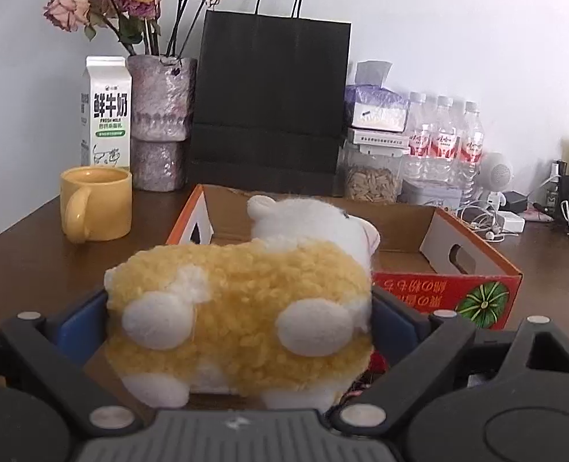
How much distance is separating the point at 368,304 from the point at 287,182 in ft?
2.014

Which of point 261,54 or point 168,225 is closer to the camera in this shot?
point 168,225

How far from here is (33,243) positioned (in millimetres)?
461

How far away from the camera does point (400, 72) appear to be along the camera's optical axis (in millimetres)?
790

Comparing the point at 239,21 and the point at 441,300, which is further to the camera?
the point at 239,21

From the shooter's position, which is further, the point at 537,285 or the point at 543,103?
the point at 543,103

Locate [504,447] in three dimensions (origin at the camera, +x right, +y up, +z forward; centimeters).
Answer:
(3.3, -3.3, 5.2)

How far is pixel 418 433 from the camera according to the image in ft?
0.191

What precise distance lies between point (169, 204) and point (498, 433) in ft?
2.162

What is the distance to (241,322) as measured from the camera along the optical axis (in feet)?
0.412

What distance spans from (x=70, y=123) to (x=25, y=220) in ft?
1.145

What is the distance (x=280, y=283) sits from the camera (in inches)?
5.09

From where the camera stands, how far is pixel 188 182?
0.735 m

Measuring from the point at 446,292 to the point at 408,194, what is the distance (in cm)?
42.9

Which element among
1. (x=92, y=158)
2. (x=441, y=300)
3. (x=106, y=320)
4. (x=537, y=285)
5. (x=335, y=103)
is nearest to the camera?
(x=106, y=320)

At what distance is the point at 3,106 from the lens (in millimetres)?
766

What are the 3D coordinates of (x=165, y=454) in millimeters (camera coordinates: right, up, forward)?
(-16, -32, 53)

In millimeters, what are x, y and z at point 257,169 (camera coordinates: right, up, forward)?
(-45, 105, 730)

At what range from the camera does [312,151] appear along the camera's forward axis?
0.721 metres

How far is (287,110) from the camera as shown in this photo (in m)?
0.701

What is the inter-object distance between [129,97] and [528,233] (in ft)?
2.544

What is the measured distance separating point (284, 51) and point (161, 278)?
63.4 cm

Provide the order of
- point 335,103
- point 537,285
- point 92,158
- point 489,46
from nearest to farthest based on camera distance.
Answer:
point 537,285
point 92,158
point 335,103
point 489,46
